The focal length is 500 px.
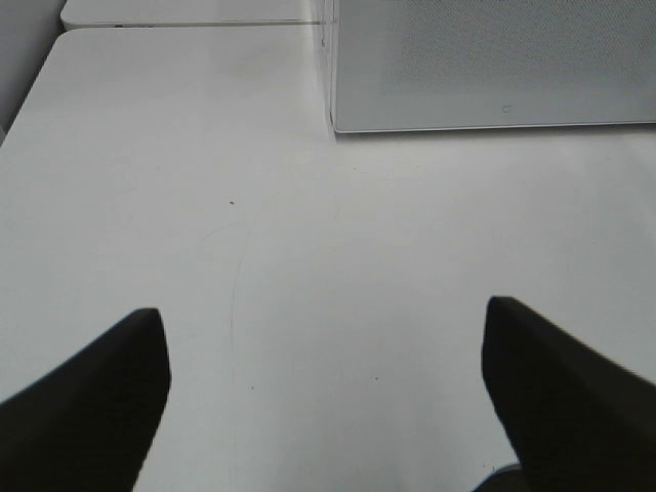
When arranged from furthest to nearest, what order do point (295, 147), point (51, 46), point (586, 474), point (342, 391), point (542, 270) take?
point (51, 46)
point (295, 147)
point (542, 270)
point (342, 391)
point (586, 474)

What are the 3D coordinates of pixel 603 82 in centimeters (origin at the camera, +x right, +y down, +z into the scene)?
(27.8, -14.2, 51.3)

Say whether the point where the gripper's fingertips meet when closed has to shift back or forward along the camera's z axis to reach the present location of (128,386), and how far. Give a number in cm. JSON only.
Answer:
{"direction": "back", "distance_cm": 2.1}

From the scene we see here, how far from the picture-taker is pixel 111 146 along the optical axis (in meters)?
0.547

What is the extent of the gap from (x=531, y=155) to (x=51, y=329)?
0.481 meters

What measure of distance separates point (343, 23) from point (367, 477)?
1.164 feet

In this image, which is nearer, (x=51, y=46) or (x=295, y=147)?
(x=295, y=147)

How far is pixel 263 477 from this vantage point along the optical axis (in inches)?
13.25

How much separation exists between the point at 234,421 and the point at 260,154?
0.279m

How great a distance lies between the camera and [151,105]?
1.946 ft

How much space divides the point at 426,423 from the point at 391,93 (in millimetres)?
307

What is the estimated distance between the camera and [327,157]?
53.6cm

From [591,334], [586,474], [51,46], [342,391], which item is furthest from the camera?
[51,46]

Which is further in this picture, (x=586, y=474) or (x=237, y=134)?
(x=237, y=134)

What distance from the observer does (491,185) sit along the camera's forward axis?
0.510 metres

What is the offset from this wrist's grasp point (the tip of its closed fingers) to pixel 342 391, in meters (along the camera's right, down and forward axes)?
(0.012, 0.092, 0.253)

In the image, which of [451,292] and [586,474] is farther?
[451,292]

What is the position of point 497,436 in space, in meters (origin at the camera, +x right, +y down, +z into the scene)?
(0.119, 0.148, 0.355)

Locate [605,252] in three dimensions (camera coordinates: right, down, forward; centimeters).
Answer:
(25.0, 2.6, 45.7)

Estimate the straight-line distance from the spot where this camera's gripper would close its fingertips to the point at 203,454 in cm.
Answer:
27.0

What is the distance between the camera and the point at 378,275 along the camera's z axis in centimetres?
44.0

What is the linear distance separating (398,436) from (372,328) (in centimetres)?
8.3

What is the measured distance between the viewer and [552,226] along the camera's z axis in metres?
0.476

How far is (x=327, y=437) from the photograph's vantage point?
35.3cm

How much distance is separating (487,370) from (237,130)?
0.484 metres

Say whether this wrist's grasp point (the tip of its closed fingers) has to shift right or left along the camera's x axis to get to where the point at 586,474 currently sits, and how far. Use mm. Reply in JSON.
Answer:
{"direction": "right", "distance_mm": 41}

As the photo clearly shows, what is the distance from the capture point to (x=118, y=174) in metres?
0.518
